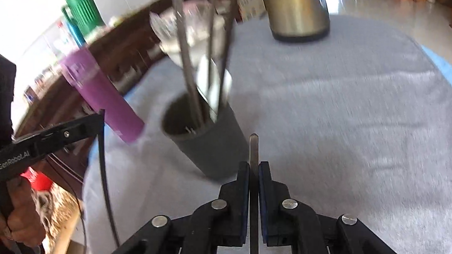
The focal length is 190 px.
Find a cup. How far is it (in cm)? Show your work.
Position in the image: (216, 147)
Edge pixels: (186, 155), (232, 110)
Size in pixels = √((232 − 186)² + (155 − 110)²) = 64 px
Physical size ≈ 6.4 cm
Depth = focal length × physical size / size in pixels = 190 × 6.4 / 64 = 19.0 cm
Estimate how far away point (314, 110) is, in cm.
26.9
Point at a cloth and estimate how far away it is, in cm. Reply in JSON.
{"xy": [365, 131], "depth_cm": 22.1}
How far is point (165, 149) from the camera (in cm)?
29.4
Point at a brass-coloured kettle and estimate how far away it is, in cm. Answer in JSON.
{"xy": [296, 4], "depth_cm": 34.7}
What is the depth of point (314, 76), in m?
0.322
